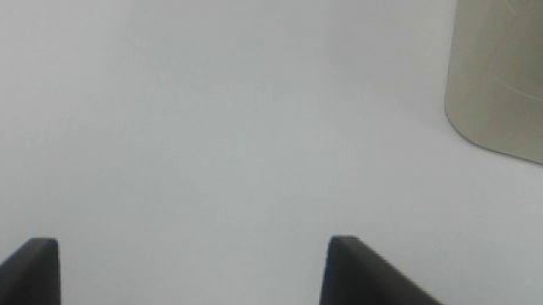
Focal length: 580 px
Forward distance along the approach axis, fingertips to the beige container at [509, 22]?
8.3 in along the approach axis.
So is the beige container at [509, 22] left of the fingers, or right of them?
My answer: right.
